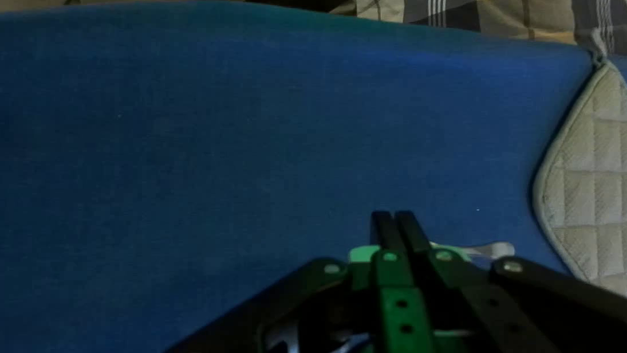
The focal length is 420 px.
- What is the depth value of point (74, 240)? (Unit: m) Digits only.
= 0.187
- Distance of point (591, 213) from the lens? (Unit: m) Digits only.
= 0.406
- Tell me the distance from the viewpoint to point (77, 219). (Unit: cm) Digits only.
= 18.8
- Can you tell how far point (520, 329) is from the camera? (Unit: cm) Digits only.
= 8.6
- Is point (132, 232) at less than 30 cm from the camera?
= Yep
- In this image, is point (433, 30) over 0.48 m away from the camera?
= Nope
